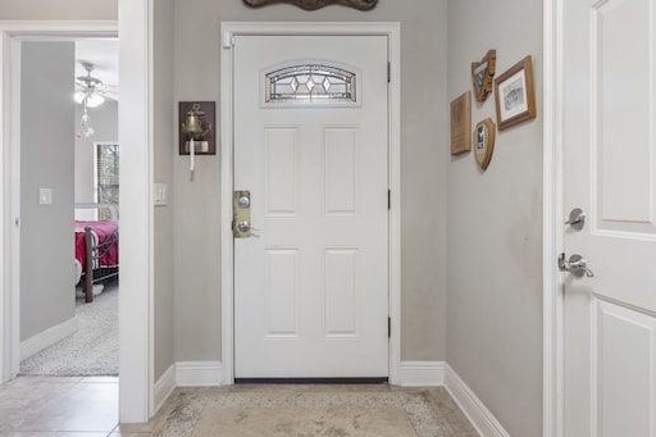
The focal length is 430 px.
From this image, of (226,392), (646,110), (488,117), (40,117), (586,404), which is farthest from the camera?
(40,117)

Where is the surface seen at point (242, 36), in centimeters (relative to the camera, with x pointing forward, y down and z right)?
(252, -108, -51)

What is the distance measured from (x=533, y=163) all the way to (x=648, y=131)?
20.4 inches

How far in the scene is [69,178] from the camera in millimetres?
3351

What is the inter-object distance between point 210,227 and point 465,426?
67.2 inches

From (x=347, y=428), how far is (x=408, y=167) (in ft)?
4.75

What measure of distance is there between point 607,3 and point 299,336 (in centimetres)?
212

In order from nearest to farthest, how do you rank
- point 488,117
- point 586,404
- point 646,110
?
point 646,110 < point 586,404 < point 488,117

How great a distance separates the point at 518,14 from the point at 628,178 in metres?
0.87

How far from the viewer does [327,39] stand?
2.55 metres

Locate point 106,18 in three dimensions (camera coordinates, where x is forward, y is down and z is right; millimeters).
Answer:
(2538, -1210, -1338)

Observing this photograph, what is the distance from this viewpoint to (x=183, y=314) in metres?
2.53

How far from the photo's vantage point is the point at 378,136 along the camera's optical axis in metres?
2.57

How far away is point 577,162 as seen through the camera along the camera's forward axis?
1.31 meters

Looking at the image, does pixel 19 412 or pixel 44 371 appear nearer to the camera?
pixel 19 412

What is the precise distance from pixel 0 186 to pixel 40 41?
1007 millimetres

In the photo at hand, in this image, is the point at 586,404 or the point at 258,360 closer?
the point at 586,404

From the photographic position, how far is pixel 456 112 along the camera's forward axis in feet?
7.67

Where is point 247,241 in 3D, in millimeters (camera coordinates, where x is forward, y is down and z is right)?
(2562, 137, -481)

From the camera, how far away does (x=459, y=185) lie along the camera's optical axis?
7.72 feet

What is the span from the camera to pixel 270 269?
2.57 m

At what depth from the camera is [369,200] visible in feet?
8.47
